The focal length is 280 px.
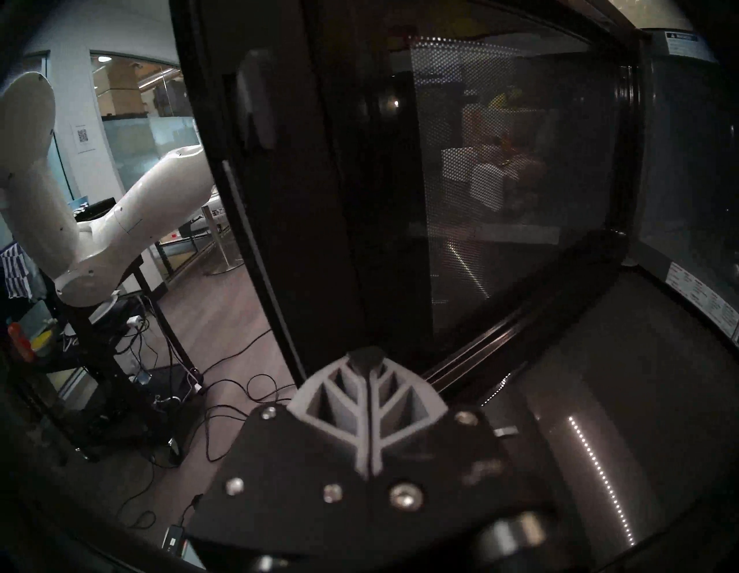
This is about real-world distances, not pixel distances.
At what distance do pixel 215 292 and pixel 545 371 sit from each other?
2764mm

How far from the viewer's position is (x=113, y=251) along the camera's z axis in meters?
0.37

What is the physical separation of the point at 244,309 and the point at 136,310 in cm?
109.3

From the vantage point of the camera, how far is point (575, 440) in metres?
0.17

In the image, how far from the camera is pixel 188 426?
1.19 meters

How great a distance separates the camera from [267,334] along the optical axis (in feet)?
5.94

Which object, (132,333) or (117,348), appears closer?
(117,348)

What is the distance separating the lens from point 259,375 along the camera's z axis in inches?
58.15

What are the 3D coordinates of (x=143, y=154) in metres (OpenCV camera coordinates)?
(-2.408, -1.358, 2.659)

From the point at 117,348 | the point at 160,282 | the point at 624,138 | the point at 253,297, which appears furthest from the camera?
the point at 160,282

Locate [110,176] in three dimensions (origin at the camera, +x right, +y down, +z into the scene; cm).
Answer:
(-228.3, -92.6, 210.3)

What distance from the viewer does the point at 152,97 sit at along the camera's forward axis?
2.80 meters

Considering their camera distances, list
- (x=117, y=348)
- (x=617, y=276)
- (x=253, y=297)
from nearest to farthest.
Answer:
(x=617, y=276)
(x=117, y=348)
(x=253, y=297)

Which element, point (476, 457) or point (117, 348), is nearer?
point (476, 457)

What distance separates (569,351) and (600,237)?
15.2cm

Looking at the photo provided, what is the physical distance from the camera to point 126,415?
107.7cm

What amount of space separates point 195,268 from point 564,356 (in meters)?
3.67

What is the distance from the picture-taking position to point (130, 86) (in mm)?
2401

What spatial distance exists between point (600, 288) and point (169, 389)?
1.58 meters

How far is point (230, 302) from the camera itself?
2277 mm

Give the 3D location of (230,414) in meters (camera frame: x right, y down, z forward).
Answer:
(-0.646, 0.644, 1.264)

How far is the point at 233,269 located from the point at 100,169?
1.54 meters

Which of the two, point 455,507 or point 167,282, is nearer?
point 455,507
